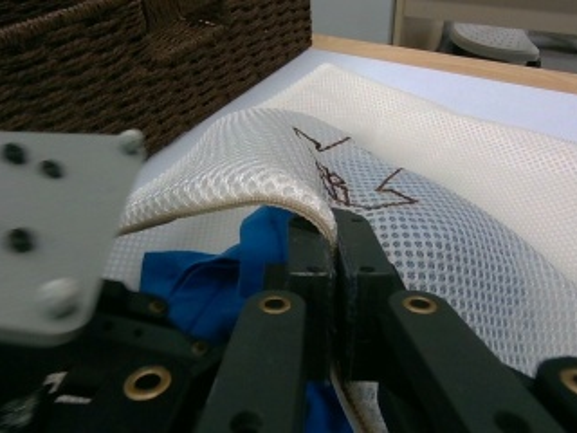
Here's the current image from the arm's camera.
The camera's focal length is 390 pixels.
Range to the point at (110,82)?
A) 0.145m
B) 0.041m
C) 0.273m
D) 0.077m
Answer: C) 0.273m
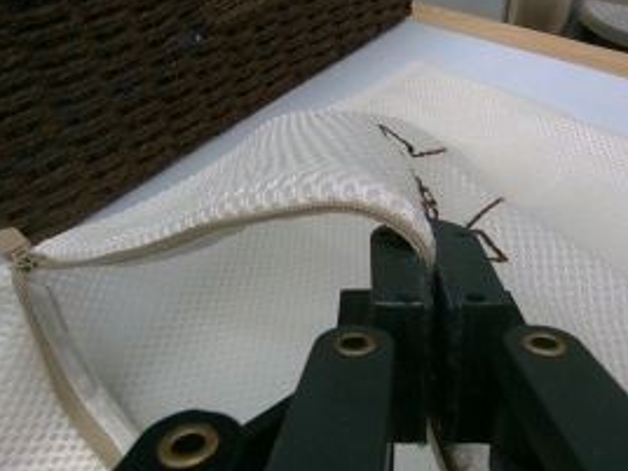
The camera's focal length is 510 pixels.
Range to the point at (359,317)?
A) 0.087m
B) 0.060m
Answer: A) 0.087m
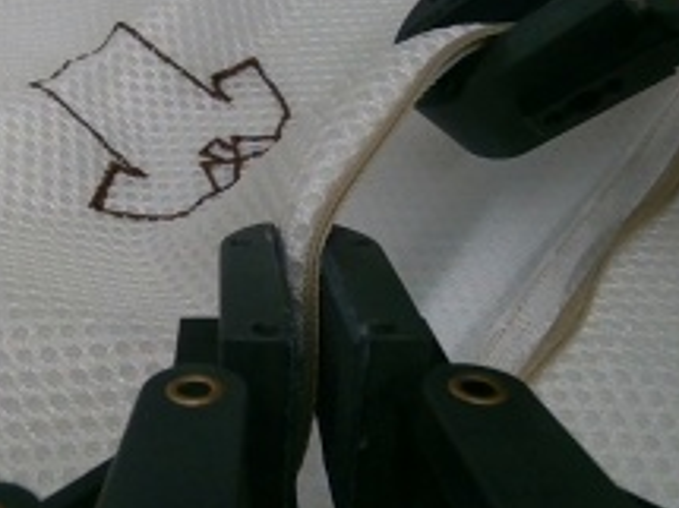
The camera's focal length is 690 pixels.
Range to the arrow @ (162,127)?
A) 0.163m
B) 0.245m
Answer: A) 0.163m
